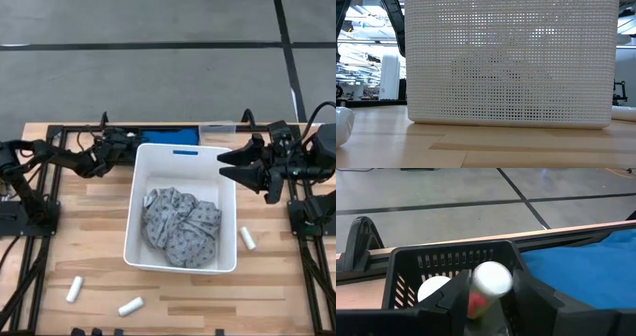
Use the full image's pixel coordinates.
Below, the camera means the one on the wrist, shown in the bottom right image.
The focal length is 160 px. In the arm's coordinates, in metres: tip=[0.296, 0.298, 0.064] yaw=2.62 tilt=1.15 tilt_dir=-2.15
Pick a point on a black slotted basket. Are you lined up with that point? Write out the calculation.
Black slotted basket: at (407, 272)
Spot straight below the gripper: (481, 314)
Error right in the image ≈ -0.070 m
Error up in the image ≈ 0.022 m
Image right, in the arm's axes = (cos(yaw), sin(yaw)) = (cos(2.62), sin(2.62)) = (-0.867, 0.498)
Image up, in the arm's axes = (-sin(yaw), cos(yaw)) = (-0.498, -0.867)
Move = error right * image right + error up * image up = -0.070 * (-0.867, 0.498) + 0.022 * (-0.498, -0.867) = (0.050, -0.054) m
New position = tip + move = (0.296, 0.298) + (0.050, -0.054) = (0.346, 0.244) m
Length of the move = sqrt(0.050^2 + (-0.054)^2) = 0.074 m
Lined up (within 0.02 m)? 0.074 >= 0.02, so no
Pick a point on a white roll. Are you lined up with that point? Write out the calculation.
White roll: at (489, 279)
Spot straight below the gripper: (481, 314)
Error right in the image ≈ -0.005 m (measured parallel to the ground, though from here the point appears right of the landing spot)
Error up in the image ≈ -0.010 m (measured parallel to the ground, though from here the point appears above the landing spot)
Image right, in the arm's axes = (cos(yaw), sin(yaw)) = (cos(2.62), sin(2.62)) = (-0.867, 0.498)
Image up, in the arm's axes = (-sin(yaw), cos(yaw)) = (-0.498, -0.867)
Move = error right * image right + error up * image up = -0.005 * (-0.867, 0.498) + (-0.010) * (-0.498, -0.867) = (0.009, 0.006) m
New position = tip + move = (0.296, 0.298) + (0.009, 0.006) = (0.305, 0.304) m
Length of the move = sqrt(0.009^2 + 0.006^2) = 0.011 m
Lined up (within 0.02 m)? 0.011 < 0.02, so yes
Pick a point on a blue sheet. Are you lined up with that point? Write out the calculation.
Blue sheet: at (587, 267)
Spot straight below the gripper: (481, 314)
Error right in the image ≈ 0.086 m
Error up in the image ≈ 0.023 m
Image right, in the arm's axes = (cos(yaw), sin(yaw)) = (cos(2.62), sin(2.62)) = (-0.867, 0.498)
Image up, in the arm's axes = (-sin(yaw), cos(yaw)) = (-0.498, -0.867)
Move = error right * image right + error up * image up = 0.086 * (-0.867, 0.498) + 0.023 * (-0.498, -0.867) = (-0.086, 0.023) m
New position = tip + move = (0.296, 0.298) + (-0.086, 0.023) = (0.210, 0.321) m
Length of the move = sqrt((-0.086)^2 + 0.023^2) = 0.089 m
Lined up (within 0.02 m)? 0.089 >= 0.02, so no
